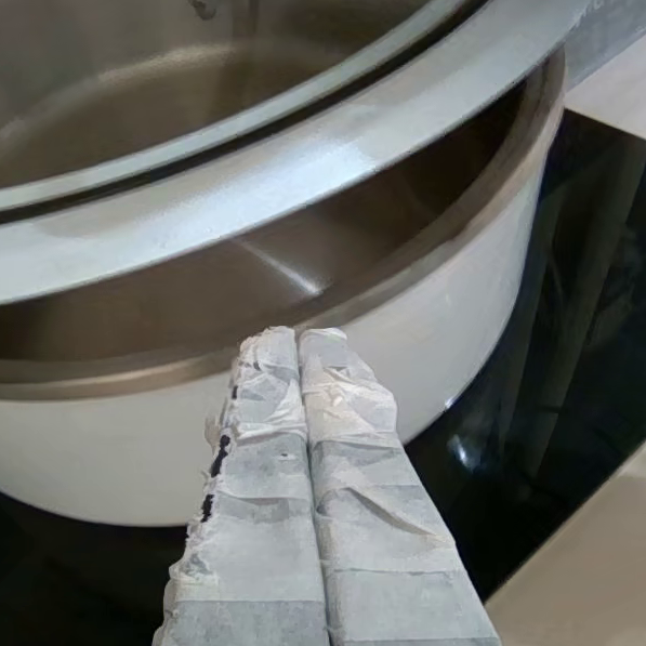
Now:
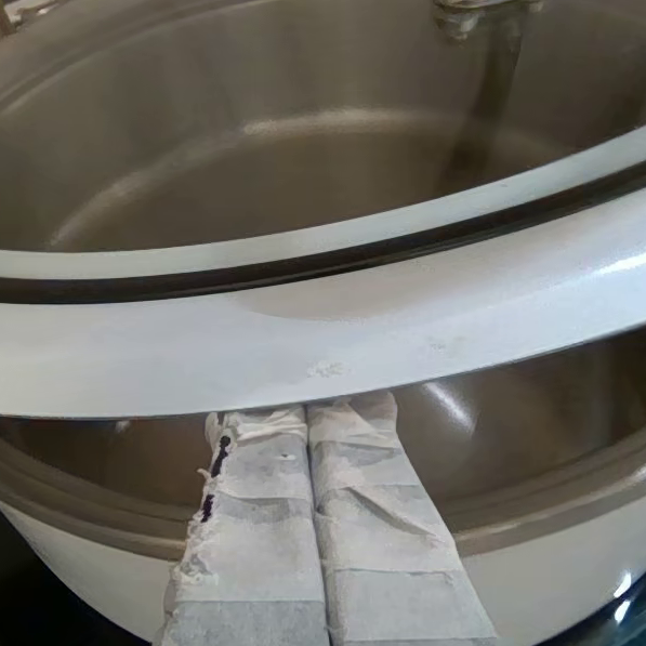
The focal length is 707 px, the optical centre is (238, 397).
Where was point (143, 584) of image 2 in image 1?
[14, 438]
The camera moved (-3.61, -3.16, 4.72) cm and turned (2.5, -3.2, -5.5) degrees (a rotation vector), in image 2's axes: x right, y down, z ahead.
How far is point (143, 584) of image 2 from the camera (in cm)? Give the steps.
Same point in image 1: (14, 438)
Lens distortion: small
With the camera's turn undone = (14, 438) rotated by (-2.5, 3.2, 5.5) degrees = (52, 449)
Disparity in y = 449 − 584 = -135 px
Pixels from centre = 449 − 397 = 52 px
Depth = (focal length × move down − pixels from centre × move ahead) ÷ disparity = (707 × (-3.16) − 52 × 4.72) ÷ (-135) = (-2234.12 − 245.44) ÷ (-135) = -2479.56 ÷ (-135) = 18.4 cm
